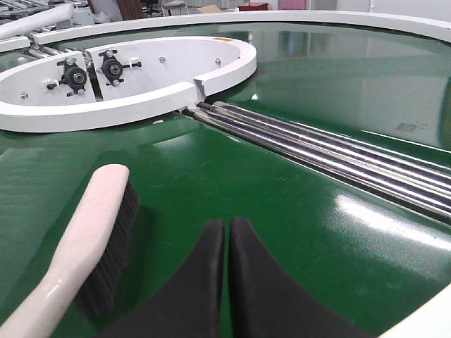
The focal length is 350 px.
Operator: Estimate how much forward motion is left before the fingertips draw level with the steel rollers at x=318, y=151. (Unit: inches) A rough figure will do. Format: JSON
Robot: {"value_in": 13}
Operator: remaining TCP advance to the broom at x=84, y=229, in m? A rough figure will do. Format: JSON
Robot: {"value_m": 0.13}
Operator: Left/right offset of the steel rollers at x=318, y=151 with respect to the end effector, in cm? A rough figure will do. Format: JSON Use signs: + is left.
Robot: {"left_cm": -13}
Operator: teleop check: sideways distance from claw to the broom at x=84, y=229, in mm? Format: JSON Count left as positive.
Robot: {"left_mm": 108}
